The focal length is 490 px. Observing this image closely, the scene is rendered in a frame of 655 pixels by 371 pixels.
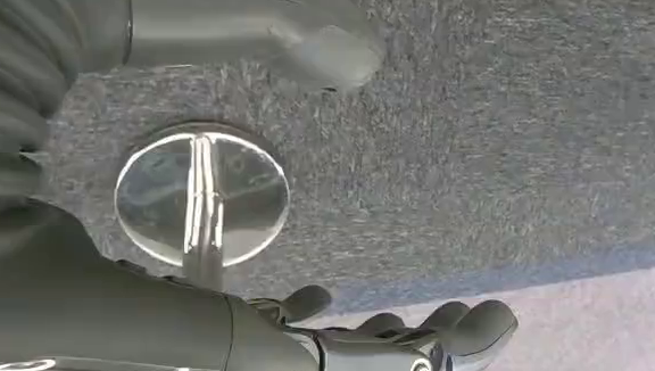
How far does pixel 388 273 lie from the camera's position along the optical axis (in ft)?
4.085

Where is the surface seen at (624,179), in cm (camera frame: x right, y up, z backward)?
(77.5, 1.7, -120.1)

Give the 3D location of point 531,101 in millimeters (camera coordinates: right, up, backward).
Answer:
(436, 179, -1010)

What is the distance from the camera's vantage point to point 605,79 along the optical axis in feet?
3.308

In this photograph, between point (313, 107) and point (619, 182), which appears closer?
point (313, 107)

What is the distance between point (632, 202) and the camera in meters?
1.256

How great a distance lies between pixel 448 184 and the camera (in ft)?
3.628

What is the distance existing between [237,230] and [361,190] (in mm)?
272

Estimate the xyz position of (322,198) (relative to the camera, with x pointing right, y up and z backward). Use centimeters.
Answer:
(-0.8, -2.8, -106.7)

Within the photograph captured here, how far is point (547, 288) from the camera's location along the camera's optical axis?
1.412 meters

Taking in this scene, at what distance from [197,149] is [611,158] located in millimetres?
964

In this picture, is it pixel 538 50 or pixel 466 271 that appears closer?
pixel 538 50

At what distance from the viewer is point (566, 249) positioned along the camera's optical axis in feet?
4.344

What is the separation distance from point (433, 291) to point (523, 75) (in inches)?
25.00

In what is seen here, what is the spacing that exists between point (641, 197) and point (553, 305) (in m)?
0.435

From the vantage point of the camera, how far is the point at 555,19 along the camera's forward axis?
90.9 cm

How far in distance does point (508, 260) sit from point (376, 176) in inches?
19.99

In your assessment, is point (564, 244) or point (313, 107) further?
point (564, 244)

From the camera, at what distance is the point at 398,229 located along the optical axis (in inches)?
45.74

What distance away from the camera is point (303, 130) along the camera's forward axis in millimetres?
963

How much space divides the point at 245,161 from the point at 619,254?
44.77 inches
